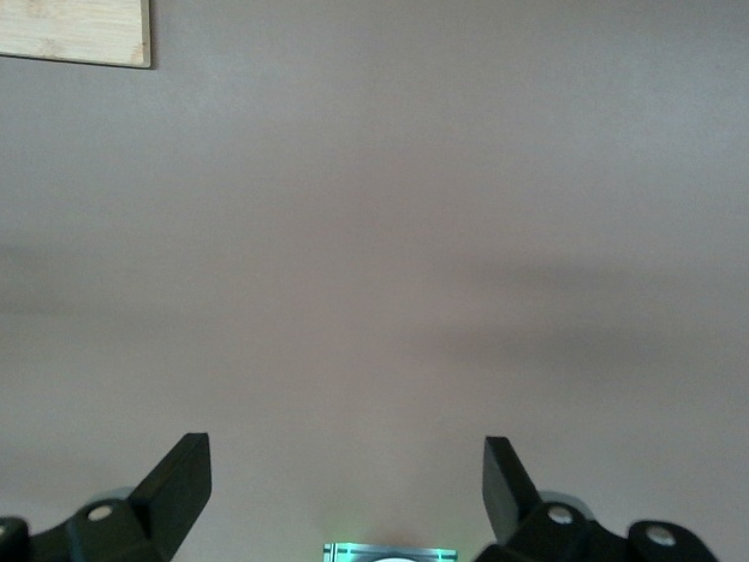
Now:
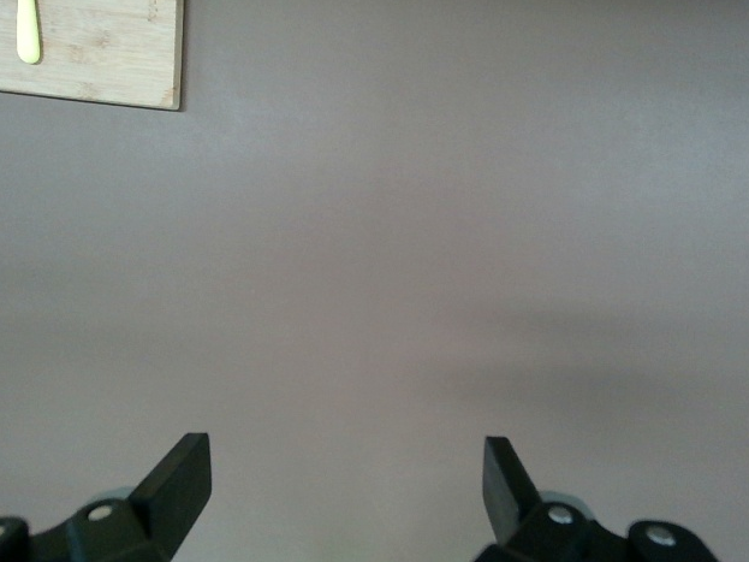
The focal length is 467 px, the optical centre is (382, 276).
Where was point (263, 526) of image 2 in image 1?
[262, 487]
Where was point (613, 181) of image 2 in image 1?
[606, 132]
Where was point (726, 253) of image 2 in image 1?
[719, 204]
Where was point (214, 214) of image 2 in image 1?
[195, 178]
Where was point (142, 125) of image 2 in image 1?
[113, 85]
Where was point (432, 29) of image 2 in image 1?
out of view
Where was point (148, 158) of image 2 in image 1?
[122, 120]
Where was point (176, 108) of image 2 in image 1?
[147, 66]
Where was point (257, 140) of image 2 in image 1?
[236, 98]
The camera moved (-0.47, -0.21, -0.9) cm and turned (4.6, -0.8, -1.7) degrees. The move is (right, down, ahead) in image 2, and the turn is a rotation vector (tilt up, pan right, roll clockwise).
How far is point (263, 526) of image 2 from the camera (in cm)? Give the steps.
Same point in image 1: (262, 487)
Lens distortion: small
With the camera's turn undone = (262, 487) rotated by (-4.6, 0.8, 1.7) degrees = (257, 529)
Disparity in x = 257 - 263 = -6 px, too small to triangulate
Estimated depth ≈ 62.9 cm
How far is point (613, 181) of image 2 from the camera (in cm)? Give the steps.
Same point in image 1: (606, 132)
Lens distortion: small
With the camera's turn undone = (606, 132) rotated by (-4.6, 0.8, 1.7) degrees = (613, 178)
Disparity in y = 178 - 181 = -3 px, too small to triangulate
Estimated depth ≈ 53.6 cm
